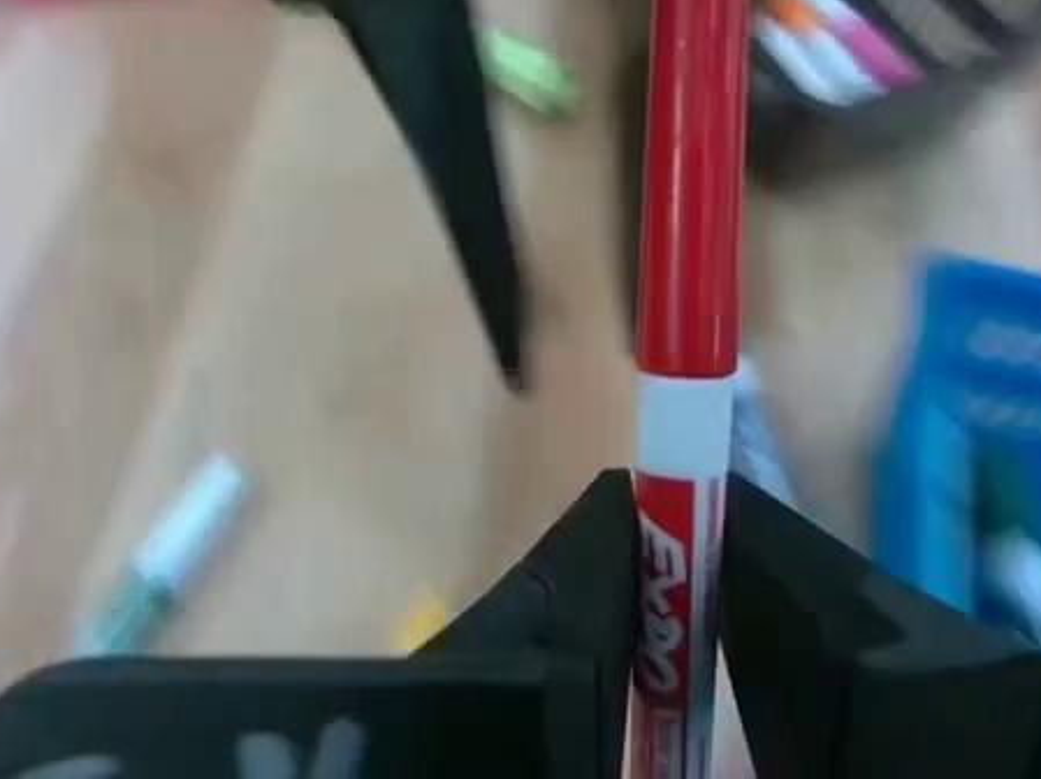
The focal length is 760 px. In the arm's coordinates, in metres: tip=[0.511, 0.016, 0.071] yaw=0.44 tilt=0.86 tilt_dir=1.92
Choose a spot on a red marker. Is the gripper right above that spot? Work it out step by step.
Red marker: at (680, 221)
Spot straight below the gripper: (671, 495)
Error right in the picture ≈ -0.006 m
Error up in the picture ≈ 0.017 m
Picture right, in the arm's axes = (cos(yaw), sin(yaw)) = (cos(0.44), sin(0.44)) = (0.905, 0.426)
Picture up, in the arm's axes = (-sin(yaw), cos(yaw)) = (-0.426, 0.905)
Move = error right · picture right + error up · picture up = -0.006 · (0.905, 0.426) + 0.017 · (-0.426, 0.905) = (-0.013, 0.013) m
New position = tip + move = (0.511, 0.016) + (-0.013, 0.013) = (0.498, 0.029) m
Length of the move = √((-0.013)² + 0.013²) = 0.018 m
Lined up (within 0.02 m)? 0.018 < 0.02, so yes
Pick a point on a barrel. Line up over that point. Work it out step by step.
Barrel: at (661, 569)
Spot straight below the gripper: (671, 495)
Error right in the picture ≈ -0.005 m
Error up in the picture ≈ -0.014 m
Picture right, in the arm's axes = (cos(yaw), sin(yaw)) = (cos(0.44), sin(0.44)) = (0.905, 0.426)
Picture up, in the arm's axes = (-sin(yaw), cos(yaw)) = (-0.426, 0.905)
Move = error right · picture right + error up · picture up = -0.005 · (0.905, 0.426) + (-0.014) · (-0.426, 0.905) = (0.001, -0.015) m
New position = tip + move = (0.511, 0.016) + (0.001, -0.015) = (0.512, 0.001) m
Length of the move = √(0.001² + (-0.015)²) = 0.015 m
Lined up before the move (within 0.02 m)? 0.015 < 0.02, so yes
